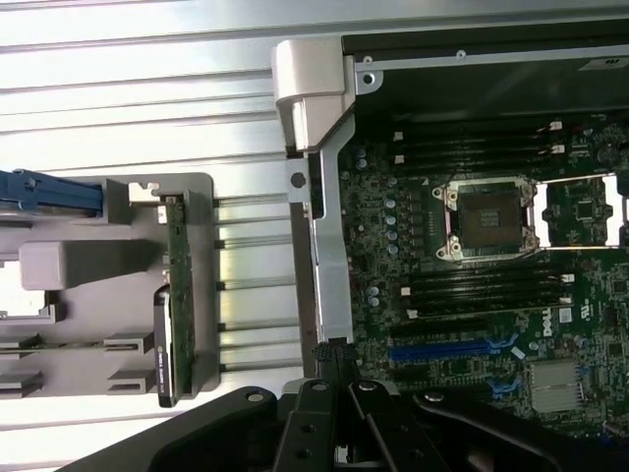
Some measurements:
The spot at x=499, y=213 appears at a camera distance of 0.353 m.
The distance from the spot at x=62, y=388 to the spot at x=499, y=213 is 0.442 m.
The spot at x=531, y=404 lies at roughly 0.357 m from the camera.
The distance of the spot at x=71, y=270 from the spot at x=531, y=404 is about 0.394 m.
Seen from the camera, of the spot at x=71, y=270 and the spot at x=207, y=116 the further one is the spot at x=207, y=116.
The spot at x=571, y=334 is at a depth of 0.358 m.
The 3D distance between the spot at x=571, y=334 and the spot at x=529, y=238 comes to 0.101 m.
